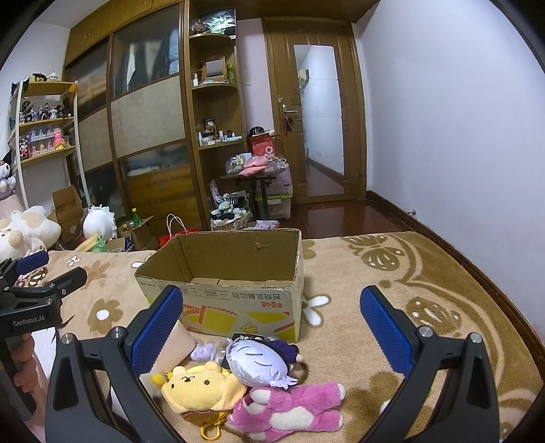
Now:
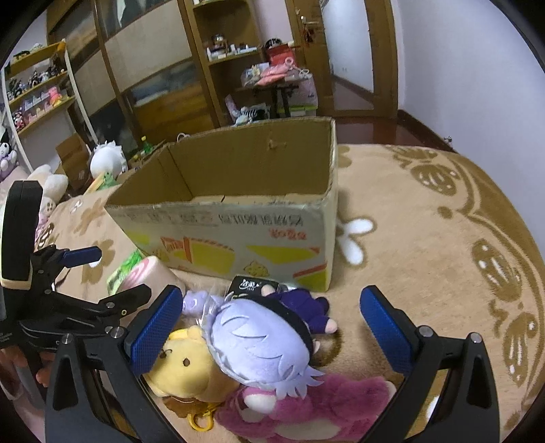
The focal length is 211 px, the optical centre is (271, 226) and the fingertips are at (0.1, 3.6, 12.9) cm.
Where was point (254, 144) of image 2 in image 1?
[245, 244]
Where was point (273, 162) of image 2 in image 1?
[257, 258]
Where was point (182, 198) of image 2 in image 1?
[185, 277]
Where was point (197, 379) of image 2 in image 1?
[214, 392]
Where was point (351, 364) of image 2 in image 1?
[316, 382]
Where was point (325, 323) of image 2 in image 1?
[296, 355]
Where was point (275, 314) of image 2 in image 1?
[266, 346]
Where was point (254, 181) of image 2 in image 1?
[244, 270]
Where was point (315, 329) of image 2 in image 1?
[290, 360]
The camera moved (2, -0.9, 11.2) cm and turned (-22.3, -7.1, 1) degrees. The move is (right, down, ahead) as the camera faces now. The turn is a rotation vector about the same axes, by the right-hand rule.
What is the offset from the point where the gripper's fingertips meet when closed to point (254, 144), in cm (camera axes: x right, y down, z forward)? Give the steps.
Same point in image 1: (245, 244)
Lens distortion: small
With the camera's turn undone = (245, 244) rotated by (22.3, 7.1, -1) degrees = (271, 160)
Parallax in x = 271 - 254 = 17 px
Pixels from centre = 271 - 271 = 0 px
Depth = (focal length * move right - pixels from centre * move ahead) / parallax = (211 * 2 - 0 * 11.2) / 17 = (422 - 0) / 17 = 422 / 17 = 24.8 cm
Right of the camera ~ -2.1 cm
Down from the camera ~ -10.1 cm
Offset = (right, down, depth) - fingertips = (-2.1, -10.1, 24.8) - (0.1, 3.6, 12.9) = (-2.2, -13.7, 11.9) cm
Is that point where the fingertips would close? no
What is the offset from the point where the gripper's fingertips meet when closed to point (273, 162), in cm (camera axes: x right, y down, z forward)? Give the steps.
Same point in image 1: (257, 258)
Lens distortion: too large to triangulate
Depth ~ 25.9 cm
Right of the camera ~ 0.2 cm
Down from the camera ~ -8.1 cm
Offset = (right, down, depth) - fingertips = (0.2, -8.1, 25.9) - (0.1, 3.6, 12.9) = (0.1, -11.7, 13.0) cm
Is that point where the fingertips would close? no
